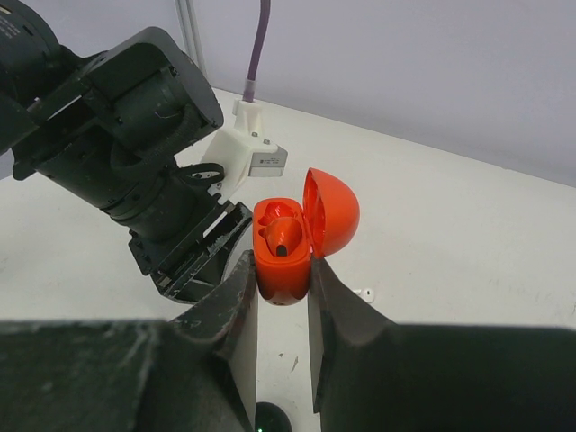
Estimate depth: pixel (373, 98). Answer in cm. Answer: Approx. 66.4 centimeters.
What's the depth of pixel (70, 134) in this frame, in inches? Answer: Approx. 8.0 inches.
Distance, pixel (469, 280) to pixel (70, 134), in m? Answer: Approx. 0.405 meters.
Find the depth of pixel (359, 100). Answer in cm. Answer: Approx. 68.4 centimeters.
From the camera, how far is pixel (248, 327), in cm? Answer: Approx. 9.9 centimeters.
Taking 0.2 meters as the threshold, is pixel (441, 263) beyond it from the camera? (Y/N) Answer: Y.
